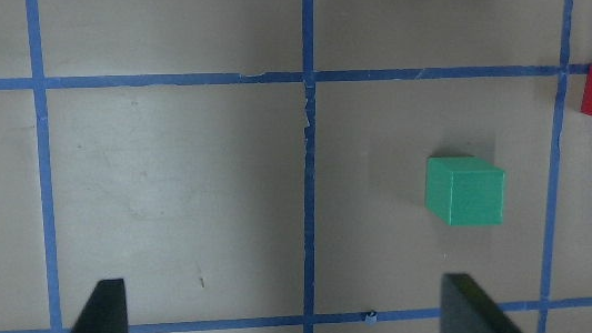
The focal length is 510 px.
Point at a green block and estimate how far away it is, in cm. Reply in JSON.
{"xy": [464, 187], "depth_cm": 44.3}
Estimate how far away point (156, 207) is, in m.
0.479
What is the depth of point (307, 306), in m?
0.504
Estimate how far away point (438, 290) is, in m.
0.510
